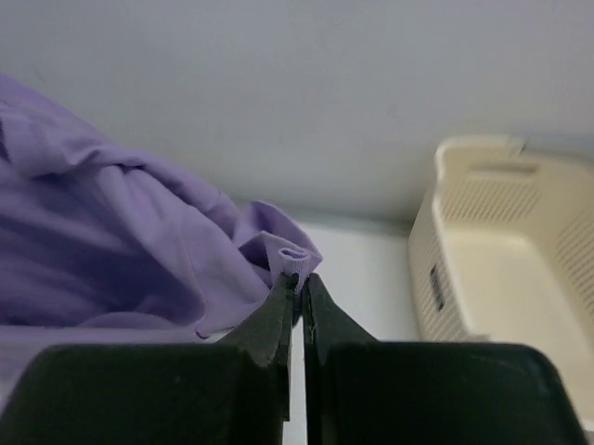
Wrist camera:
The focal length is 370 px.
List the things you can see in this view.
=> Purple cloth, cream basket, black gripper fingers, white surface, grey wall
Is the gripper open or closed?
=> The gripper looks closed, with its fingertips together at the cloth.
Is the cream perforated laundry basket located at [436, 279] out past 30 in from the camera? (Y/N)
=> N
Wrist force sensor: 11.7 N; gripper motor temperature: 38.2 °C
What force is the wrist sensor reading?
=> 11.7 N
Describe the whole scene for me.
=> Two black gripper fingers reach in from the bottom and meet at the edge of a purple cloth, which spreads out to the left. A cream plastic basket with perforated sides stands on the right. The surface below is white, and a plain grey wall is behind.
